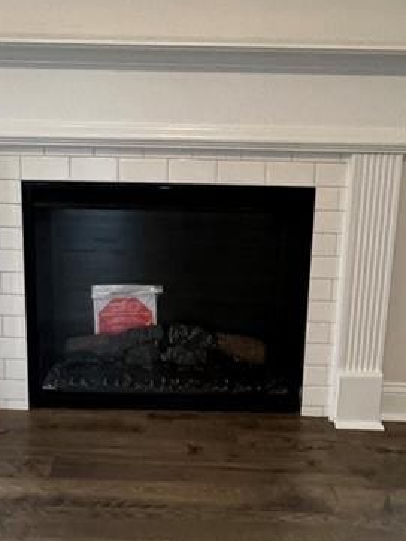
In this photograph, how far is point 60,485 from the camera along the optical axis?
2.14 metres

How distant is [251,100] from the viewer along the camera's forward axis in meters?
2.20

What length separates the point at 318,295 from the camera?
95.3 inches

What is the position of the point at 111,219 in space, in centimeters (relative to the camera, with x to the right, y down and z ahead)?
(-30, -17, 240)

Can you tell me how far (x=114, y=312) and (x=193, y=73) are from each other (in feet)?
2.79

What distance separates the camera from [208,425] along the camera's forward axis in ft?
8.10

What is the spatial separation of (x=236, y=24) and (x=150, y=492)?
1.36 meters

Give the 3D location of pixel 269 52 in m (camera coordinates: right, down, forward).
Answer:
(0.19, -0.61, 2.08)

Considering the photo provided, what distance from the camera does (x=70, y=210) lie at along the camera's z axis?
2.39m

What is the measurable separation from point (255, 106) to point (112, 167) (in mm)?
478

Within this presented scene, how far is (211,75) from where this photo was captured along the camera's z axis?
2165 millimetres

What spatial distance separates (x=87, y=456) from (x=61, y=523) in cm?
31

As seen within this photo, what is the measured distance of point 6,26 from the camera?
217 centimetres

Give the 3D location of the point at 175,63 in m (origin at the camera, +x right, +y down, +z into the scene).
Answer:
(-0.08, -0.60, 2.14)

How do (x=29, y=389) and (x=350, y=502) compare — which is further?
(x=29, y=389)

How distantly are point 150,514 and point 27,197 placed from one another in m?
1.02

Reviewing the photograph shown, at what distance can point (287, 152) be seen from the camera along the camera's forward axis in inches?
89.6

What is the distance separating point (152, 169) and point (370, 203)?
0.68 metres

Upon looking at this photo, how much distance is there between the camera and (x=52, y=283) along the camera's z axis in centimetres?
249
